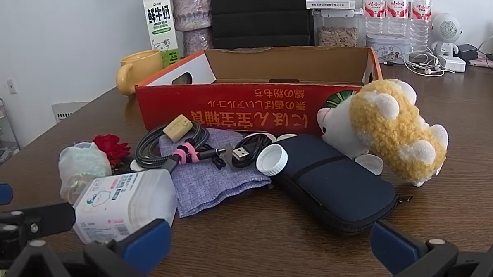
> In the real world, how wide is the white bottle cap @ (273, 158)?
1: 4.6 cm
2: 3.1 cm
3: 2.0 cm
2
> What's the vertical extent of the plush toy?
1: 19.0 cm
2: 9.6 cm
2
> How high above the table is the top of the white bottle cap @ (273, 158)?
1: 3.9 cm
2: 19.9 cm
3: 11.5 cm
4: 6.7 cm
1
